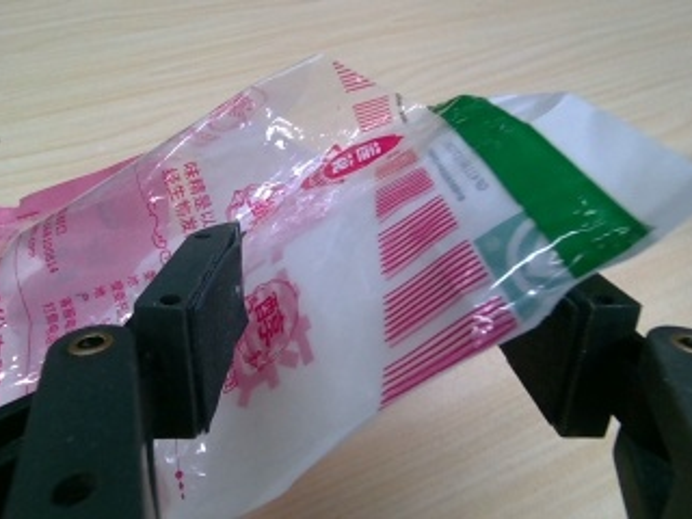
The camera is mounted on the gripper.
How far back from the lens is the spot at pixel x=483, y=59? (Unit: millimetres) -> 313 millimetres
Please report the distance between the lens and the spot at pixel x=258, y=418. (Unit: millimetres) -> 97 millimetres
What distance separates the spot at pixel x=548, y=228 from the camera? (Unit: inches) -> 3.1 inches
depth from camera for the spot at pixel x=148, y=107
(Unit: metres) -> 0.268 metres
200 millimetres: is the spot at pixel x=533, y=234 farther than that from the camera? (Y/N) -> N
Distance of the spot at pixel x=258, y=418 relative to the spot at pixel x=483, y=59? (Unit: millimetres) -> 294 millimetres
